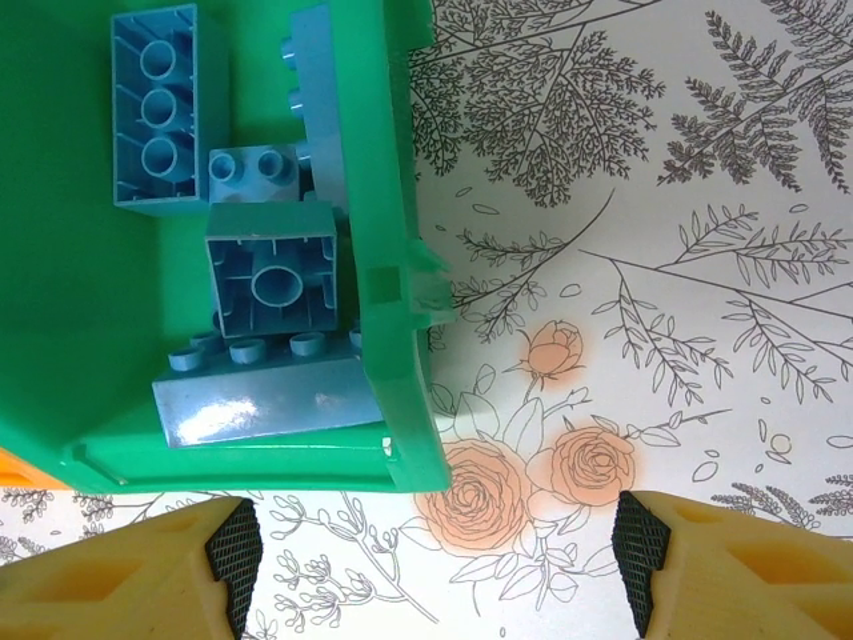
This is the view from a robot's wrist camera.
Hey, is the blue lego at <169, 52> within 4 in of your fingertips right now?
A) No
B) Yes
A
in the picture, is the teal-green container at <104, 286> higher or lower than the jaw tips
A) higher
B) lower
A
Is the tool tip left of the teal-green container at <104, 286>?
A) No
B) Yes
A
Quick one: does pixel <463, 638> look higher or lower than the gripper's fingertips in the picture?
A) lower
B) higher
A
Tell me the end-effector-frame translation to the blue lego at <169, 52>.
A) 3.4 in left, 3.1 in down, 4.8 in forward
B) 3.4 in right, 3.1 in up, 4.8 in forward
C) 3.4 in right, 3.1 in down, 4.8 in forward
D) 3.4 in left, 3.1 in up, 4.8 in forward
D
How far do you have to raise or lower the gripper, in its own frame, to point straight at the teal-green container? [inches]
0.5 in up
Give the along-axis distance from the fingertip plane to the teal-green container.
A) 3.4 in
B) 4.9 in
A
